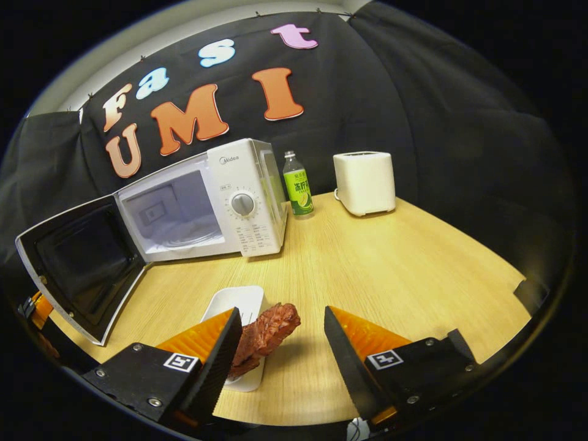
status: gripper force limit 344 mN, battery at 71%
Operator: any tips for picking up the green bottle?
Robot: grip it around the middle of its body and keep it upright as you lift.
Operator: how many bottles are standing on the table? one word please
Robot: one
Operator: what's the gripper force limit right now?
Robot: 344 mN
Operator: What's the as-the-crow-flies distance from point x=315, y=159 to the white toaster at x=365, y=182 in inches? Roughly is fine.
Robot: 15
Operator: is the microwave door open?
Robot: yes, the microwave door is swung wide open.
